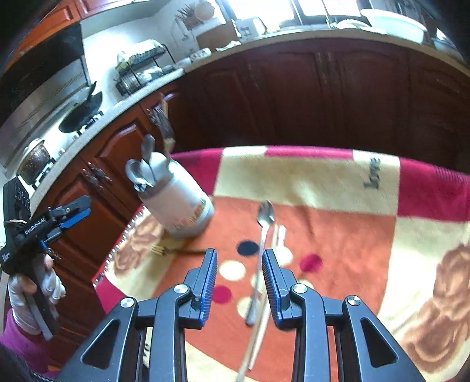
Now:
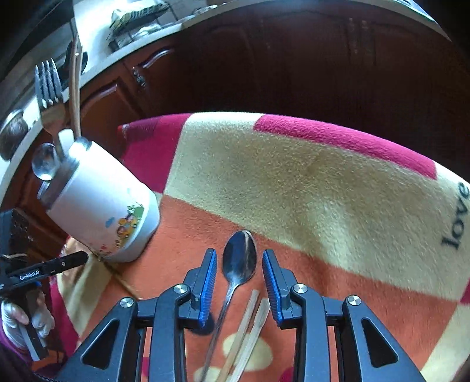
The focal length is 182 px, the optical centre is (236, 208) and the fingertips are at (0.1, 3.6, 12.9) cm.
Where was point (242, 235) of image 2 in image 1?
[265, 203]
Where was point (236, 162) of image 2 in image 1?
[257, 172]
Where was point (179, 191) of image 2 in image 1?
[224, 192]
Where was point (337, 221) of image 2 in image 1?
[307, 189]
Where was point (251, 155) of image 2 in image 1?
[264, 168]
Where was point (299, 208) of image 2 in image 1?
[289, 187]
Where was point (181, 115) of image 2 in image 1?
[216, 150]
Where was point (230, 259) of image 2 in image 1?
[261, 215]
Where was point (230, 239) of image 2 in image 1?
[259, 207]
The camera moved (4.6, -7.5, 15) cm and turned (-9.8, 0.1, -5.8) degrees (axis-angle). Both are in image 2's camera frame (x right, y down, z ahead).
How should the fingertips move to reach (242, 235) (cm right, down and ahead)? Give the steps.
In image 1: (265, 203)
Lens distortion: small
Corrected for the turn = (265, 203) rotated by (9.8, -0.1, 5.8) degrees = (267, 174)
Parallax in y = 174 − 235 = -61 px
Pixels from centre = 174 − 208 = -34 px
Depth = (focal length × move down − pixels from centre × move ahead) / parallax = (182 × (-7.5) − (-34) × 15) / (-61) = (-1365 − (-510)) / (-61) = -855 / (-61) = 14.0 cm
Right of the camera = (x − centre x) × depth / focal length = (242 − 236) × 14.0 / 182 = 0.5 cm
Down from the camera = (y − centre y) × depth / focal length = (235 − 208) × 14.0 / 182 = 2.1 cm
Offset = (right, down, depth) − fingertips = (0.5, 2.1, 14.0) − (0.1, 3.6, 12.9) = (0.4, -1.5, 1.1) cm
If I closed now, would that point be between the fingertips? maybe
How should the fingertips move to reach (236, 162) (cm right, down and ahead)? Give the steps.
In image 1: (257, 172)
Lens distortion: small
Corrected for the turn = (257, 172) rotated by (9.8, -0.1, 5.8) degrees = (263, 141)
Parallax in x = 263 − 236 = 27 px
Pixels from centre = 263 − 236 = 27 px
Depth = (focal length × move right − pixels from centre × move ahead) / parallax = (182 × 4.6 − 27 × 15) / 27 = (837.2 − 405) / 27 = 432.2 / 27 = 16.0 cm
Right of the camera ≈ 0.0 cm
Down from the camera ≈ -4.2 cm
Offset = (right, down, depth) − fingertips = (0.0, -4.2, 16.0) − (0.1, 3.6, 12.9) = (-0.1, -7.8, 3.1) cm
If I closed now, would that point be between the fingertips? no
